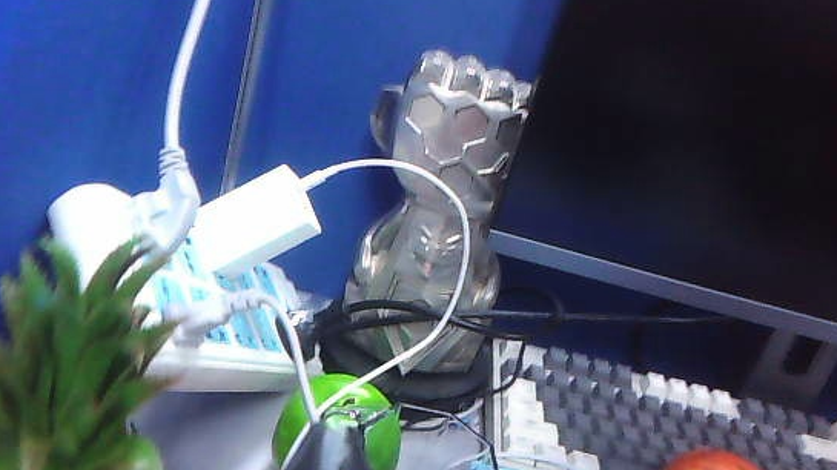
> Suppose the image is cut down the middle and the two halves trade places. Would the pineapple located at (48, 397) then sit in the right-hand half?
yes
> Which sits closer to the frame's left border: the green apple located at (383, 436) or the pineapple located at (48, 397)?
the pineapple
